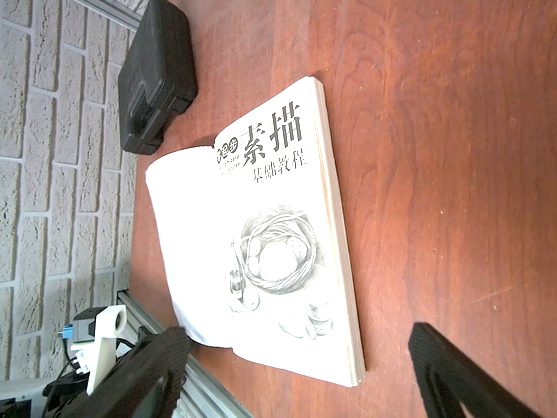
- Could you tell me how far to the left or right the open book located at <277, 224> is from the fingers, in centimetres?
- 2.7 cm to the left.
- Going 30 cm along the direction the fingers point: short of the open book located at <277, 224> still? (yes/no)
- No.
